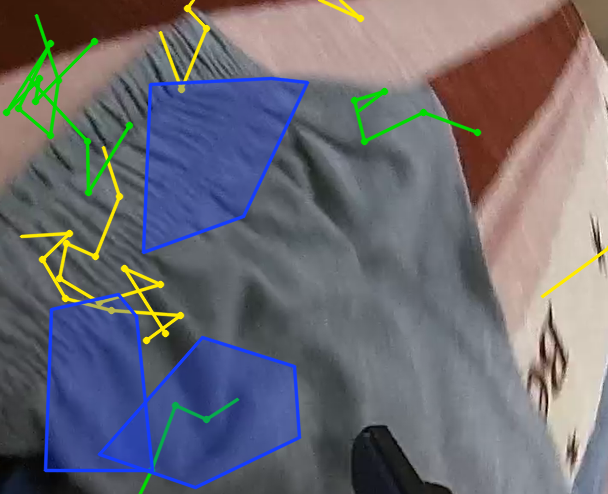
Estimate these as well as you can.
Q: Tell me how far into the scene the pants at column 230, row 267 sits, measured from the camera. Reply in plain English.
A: From where the picture was taken, the pants at column 230, row 267 is about 6in away.
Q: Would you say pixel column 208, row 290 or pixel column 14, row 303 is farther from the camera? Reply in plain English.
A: Of the two, pixel column 208, row 290 and pixel column 14, row 303, the farther is pixel column 208, row 290.
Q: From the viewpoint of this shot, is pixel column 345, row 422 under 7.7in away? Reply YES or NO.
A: YES
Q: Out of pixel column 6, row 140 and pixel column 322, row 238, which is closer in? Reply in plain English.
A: Between pixel column 322, row 238 and pixel column 6, row 140, the nearer to the camera turns out to be pixel column 6, row 140.
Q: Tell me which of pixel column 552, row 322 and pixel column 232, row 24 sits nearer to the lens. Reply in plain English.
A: In the depth comparison of pixel column 552, row 322 and pixel column 232, row 24, the closer one is pixel column 232, row 24.
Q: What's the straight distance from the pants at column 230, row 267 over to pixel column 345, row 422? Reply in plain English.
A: In the real scene, the pants at column 230, row 267 and pixel column 345, row 422 are separated by 2in, point to point.
